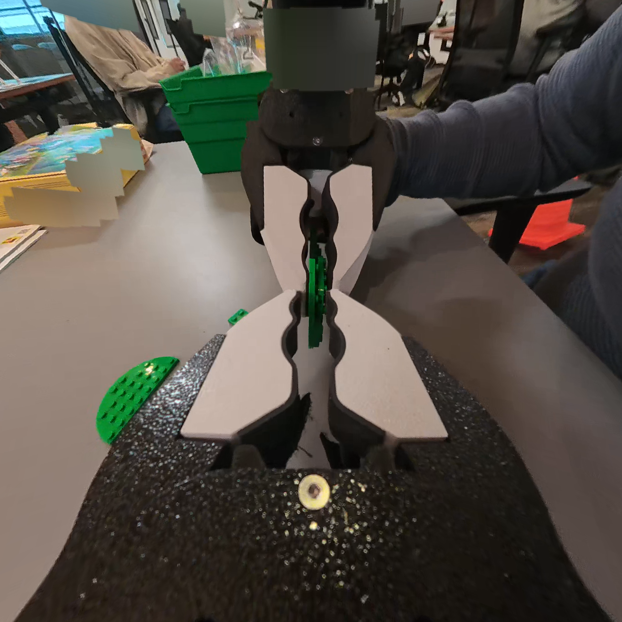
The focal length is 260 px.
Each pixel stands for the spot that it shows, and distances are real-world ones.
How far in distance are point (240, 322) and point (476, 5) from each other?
2.626 meters

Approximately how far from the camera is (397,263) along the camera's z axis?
26.2 cm

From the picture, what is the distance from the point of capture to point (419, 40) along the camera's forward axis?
139.69 inches

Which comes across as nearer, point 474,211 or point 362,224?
point 362,224

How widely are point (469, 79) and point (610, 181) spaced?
1.167 metres

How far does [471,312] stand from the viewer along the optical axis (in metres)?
0.212

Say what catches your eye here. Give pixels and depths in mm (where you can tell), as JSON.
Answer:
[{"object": "booklet", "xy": [17, 242], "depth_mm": 339}, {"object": "green half-round plate", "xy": [134, 397], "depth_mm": 181}, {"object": "set box", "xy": [49, 154], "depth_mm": 400}, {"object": "small green brick", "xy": [237, 316]}, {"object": "grey table", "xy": [134, 269], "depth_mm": 288}]

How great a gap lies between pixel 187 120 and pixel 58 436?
442 mm

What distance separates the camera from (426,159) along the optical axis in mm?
246

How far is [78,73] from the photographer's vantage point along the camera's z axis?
1.324 meters

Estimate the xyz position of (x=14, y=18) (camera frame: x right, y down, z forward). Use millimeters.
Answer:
(-3780, -3734, 3329)

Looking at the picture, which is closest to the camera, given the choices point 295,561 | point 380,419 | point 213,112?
point 295,561

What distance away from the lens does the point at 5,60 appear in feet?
10.361

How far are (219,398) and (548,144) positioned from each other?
36.3 centimetres

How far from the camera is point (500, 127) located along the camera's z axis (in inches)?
9.77

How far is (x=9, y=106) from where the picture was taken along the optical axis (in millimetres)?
1668

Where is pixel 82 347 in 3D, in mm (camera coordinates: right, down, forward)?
(-191, 31, 218)

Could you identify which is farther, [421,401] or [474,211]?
[474,211]
